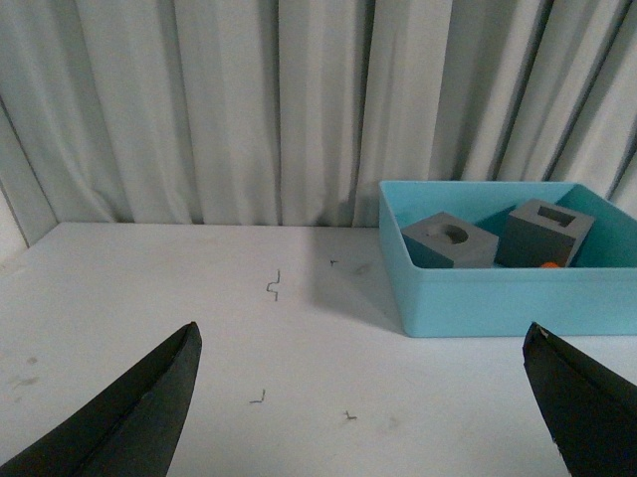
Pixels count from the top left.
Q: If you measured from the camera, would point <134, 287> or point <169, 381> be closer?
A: point <169, 381>
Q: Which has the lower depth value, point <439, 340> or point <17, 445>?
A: point <17, 445>
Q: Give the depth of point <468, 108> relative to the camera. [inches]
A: 22.9 inches
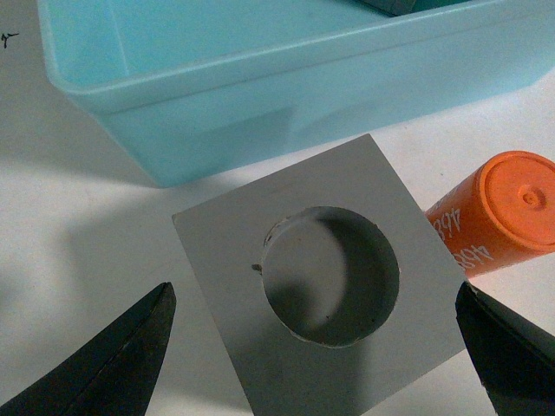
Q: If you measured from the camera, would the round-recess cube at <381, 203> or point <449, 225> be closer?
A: the round-recess cube at <381, 203>
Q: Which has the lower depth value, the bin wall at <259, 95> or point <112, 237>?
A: the bin wall at <259, 95>
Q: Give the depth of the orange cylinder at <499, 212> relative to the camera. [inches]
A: 5.4 inches
